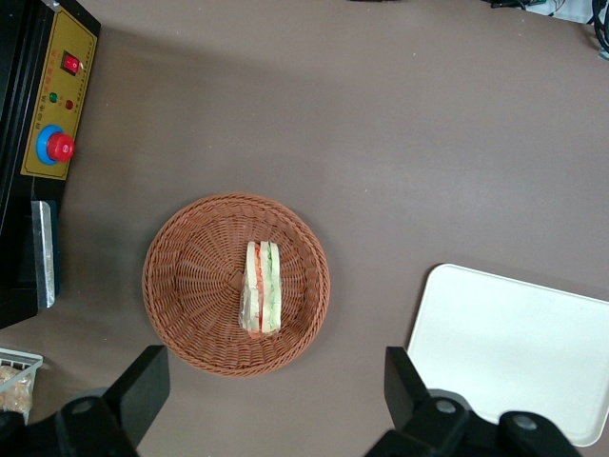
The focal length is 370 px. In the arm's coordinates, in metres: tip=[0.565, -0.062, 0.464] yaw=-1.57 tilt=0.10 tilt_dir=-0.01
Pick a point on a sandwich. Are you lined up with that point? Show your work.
Sandwich: pixel (261, 294)
Where the gripper would land: (298, 248)
Gap right in the image ≈ -0.053 m
Gap up in the image ≈ -0.059 m
Image right, in the arm's axes = (cos(yaw), sin(yaw)) = (cos(-1.57), sin(-1.57)) = (0.001, -1.000)
Image up, in the arm's axes = (-sin(yaw), cos(yaw)) = (1.000, 0.001)
Move = gap right * image right + gap up * image up = -0.053 * (0.001, -1.000) + (-0.059) * (1.000, 0.001) = (-0.059, 0.053) m
New position = tip + move = (0.565, -0.062) + (-0.059, 0.053) = (0.506, -0.009) m
Length of the move = sqrt((-0.059)^2 + 0.053^2) = 0.079 m
Lined up (within 0.02 m)? 0.079 >= 0.02, so no
